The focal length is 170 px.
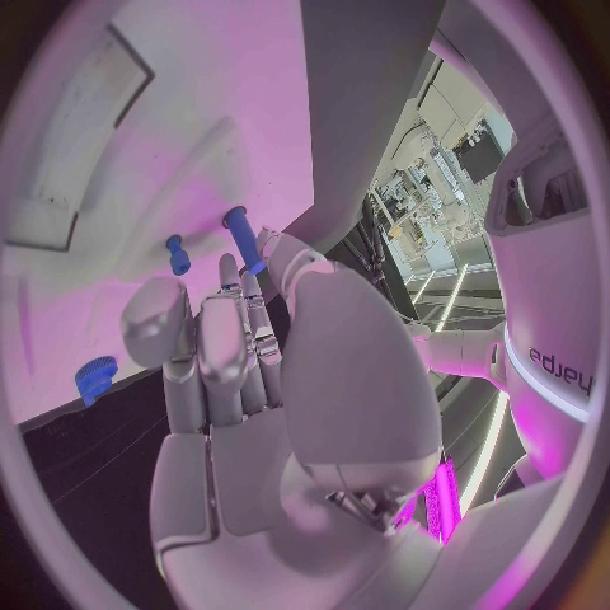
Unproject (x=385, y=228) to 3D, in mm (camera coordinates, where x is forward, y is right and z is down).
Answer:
(3026, 1730, -1213)

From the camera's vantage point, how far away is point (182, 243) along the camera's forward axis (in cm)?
10.9

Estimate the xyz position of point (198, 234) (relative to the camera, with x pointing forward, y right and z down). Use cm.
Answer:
(11.6, -7.7, -4.3)

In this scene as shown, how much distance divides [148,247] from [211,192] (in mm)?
53

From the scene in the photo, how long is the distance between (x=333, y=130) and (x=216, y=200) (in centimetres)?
11.3

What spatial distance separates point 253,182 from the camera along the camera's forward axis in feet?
0.391

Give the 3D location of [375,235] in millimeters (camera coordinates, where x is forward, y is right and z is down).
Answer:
(600, 295, -211)

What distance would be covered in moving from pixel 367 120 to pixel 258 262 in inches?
6.56

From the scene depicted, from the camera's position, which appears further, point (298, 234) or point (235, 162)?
point (298, 234)

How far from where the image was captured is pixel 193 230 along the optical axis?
4.29 inches

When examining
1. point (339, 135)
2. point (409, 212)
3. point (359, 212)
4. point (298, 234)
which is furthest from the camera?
point (409, 212)

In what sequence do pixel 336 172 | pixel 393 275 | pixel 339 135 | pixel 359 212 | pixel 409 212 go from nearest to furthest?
pixel 339 135
pixel 336 172
pixel 359 212
pixel 393 275
pixel 409 212

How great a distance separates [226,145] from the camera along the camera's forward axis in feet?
0.257

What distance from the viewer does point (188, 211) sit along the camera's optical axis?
3.65 inches

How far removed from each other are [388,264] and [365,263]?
0.840 metres

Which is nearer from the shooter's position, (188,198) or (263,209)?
(188,198)

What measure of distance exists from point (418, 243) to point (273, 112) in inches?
157.18

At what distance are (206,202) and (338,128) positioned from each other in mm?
127

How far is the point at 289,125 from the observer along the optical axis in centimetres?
9.4

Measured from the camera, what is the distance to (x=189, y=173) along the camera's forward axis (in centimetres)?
7.4

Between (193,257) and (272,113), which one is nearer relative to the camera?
(272,113)

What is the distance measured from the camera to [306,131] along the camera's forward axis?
0.354 feet

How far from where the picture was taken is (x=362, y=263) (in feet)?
2.125
